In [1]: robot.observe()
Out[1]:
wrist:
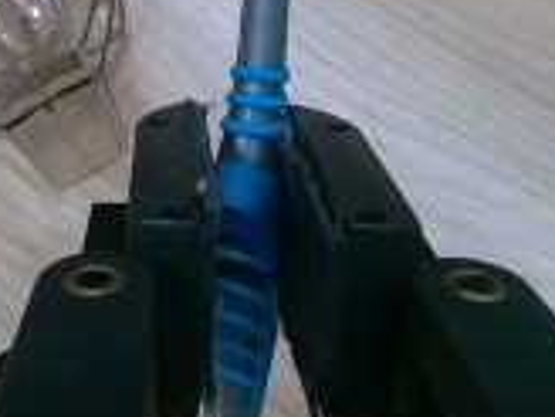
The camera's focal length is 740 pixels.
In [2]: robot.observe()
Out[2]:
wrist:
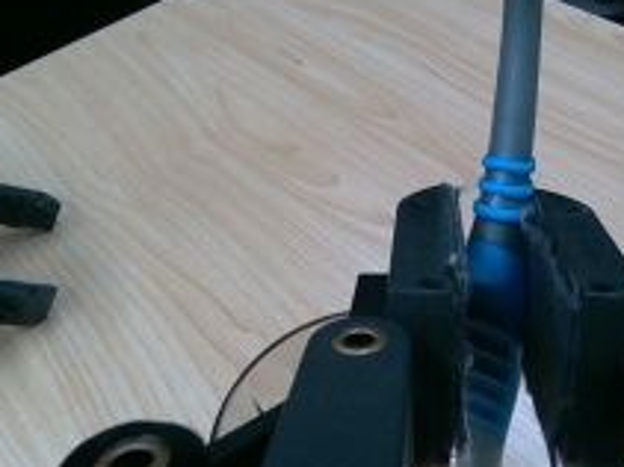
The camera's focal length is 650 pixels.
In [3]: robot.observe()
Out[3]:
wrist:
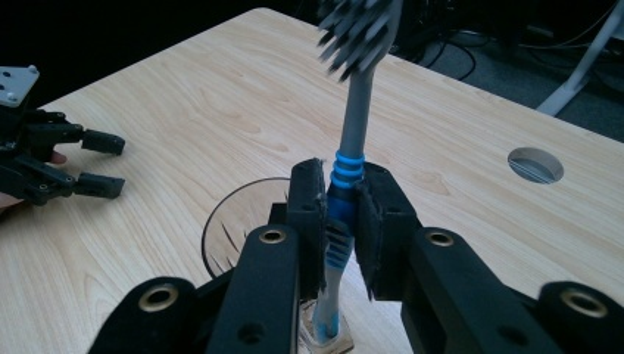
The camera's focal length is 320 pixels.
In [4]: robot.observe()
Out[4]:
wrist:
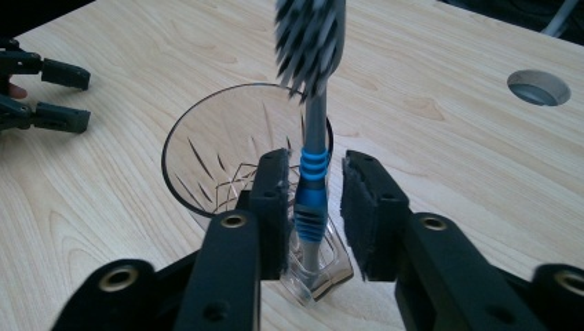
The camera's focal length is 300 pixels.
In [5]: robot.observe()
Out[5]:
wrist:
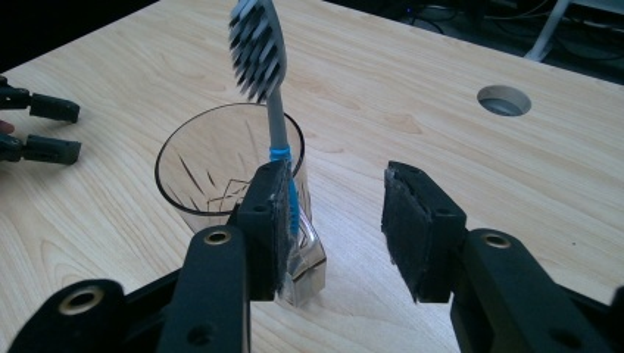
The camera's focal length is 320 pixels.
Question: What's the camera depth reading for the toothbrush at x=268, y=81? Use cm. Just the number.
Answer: 9.4

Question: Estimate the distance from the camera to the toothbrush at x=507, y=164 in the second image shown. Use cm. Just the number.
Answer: 9.4

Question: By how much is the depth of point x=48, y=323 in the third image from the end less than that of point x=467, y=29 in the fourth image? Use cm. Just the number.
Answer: 7.9

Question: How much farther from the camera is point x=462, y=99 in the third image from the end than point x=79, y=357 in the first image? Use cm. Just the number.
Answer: 33.5

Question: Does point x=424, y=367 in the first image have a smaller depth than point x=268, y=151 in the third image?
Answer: Yes.

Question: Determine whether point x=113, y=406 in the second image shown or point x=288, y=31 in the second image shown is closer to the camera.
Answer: point x=113, y=406 in the second image shown

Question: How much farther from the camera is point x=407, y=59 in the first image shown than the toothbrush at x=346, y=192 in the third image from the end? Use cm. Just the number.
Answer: 12.4

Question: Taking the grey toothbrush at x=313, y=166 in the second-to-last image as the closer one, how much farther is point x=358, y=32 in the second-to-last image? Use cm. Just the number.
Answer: 27.0

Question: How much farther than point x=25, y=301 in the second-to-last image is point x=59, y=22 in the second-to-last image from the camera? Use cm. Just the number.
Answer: 21.8

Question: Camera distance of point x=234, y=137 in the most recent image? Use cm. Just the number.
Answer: 20.5

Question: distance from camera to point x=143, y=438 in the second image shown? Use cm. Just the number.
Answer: 6.6

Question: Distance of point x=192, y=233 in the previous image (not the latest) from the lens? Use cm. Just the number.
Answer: 22.0

